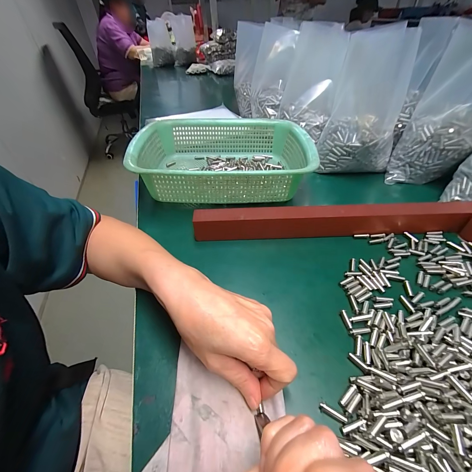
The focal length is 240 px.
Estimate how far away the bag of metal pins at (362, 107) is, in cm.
43.7
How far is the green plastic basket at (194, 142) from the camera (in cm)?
43.5
